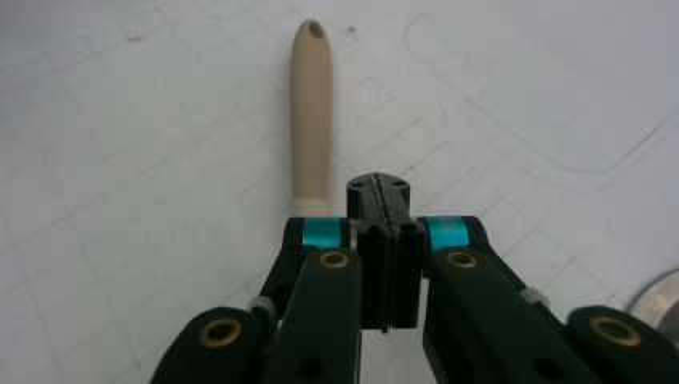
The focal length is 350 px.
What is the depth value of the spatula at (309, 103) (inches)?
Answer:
7.2 inches.
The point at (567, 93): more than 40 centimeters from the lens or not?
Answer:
No.
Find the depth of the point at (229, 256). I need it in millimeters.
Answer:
152 millimeters.
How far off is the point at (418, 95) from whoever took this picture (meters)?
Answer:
0.195 meters.
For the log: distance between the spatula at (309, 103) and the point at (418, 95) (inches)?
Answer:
2.4 inches.
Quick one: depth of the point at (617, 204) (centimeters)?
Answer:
16.3 centimeters.
